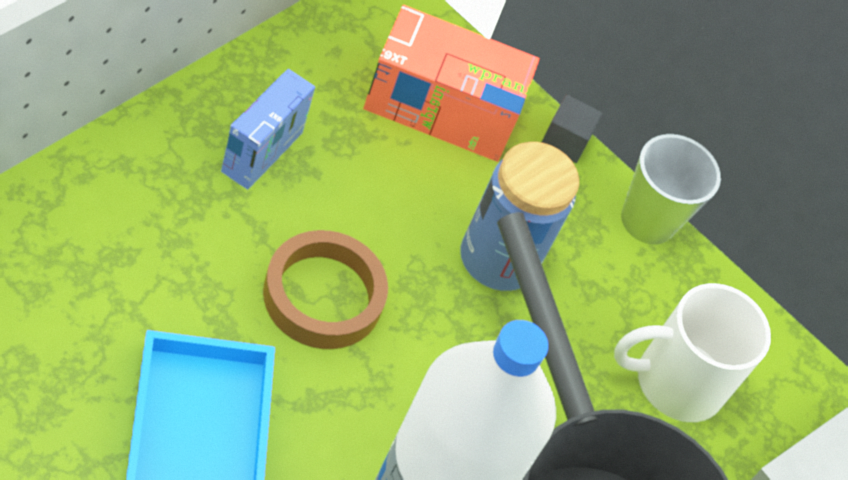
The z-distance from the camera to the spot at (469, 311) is 1.3 m.
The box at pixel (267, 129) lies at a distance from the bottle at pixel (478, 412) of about 0.4 m.
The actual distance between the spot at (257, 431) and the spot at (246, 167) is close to 0.2 m.
